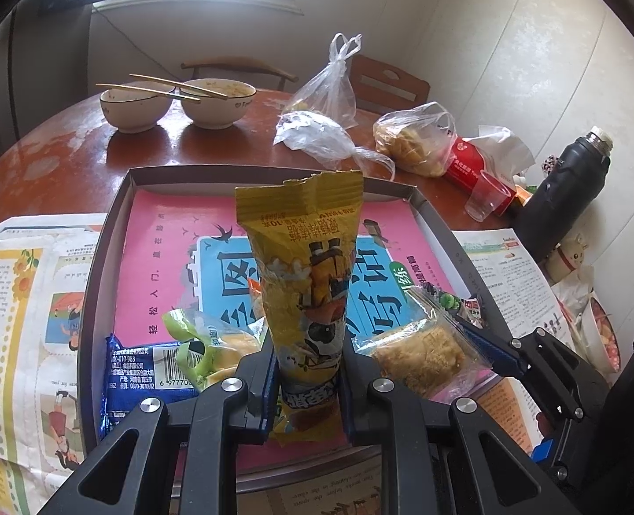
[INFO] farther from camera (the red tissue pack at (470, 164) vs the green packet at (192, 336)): The red tissue pack.
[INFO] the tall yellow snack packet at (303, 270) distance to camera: 6.3cm.
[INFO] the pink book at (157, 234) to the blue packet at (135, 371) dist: 11.2cm.
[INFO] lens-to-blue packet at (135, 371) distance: 10.1cm.
